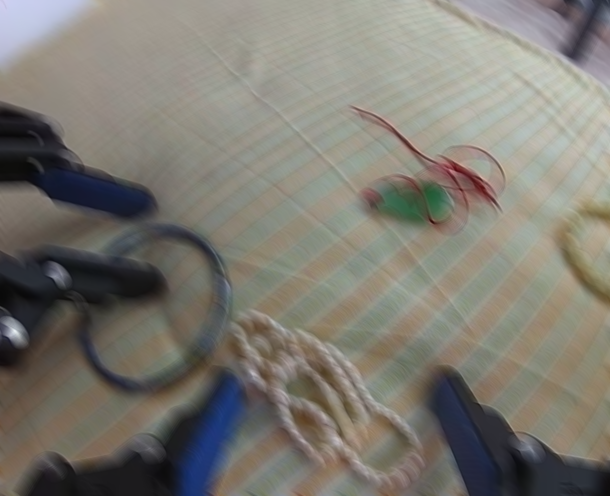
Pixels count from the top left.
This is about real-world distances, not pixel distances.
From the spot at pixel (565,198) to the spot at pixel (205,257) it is 0.166 m.
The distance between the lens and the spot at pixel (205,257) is 0.137 m.
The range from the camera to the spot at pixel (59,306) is 0.101 m.
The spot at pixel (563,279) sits 0.119 m from the camera.
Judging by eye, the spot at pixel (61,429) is 0.106 m from the camera.
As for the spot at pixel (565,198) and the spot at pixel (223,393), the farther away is the spot at pixel (565,198).
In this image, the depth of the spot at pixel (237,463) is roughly 0.099 m.
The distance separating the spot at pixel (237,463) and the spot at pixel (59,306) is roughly 0.080 m.
